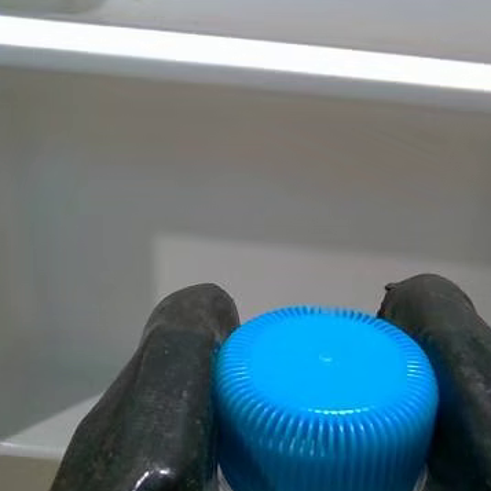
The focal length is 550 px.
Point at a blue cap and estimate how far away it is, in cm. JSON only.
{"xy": [326, 396], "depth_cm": 6.7}
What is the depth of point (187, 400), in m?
0.065
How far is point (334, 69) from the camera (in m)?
0.168
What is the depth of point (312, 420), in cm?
6.5
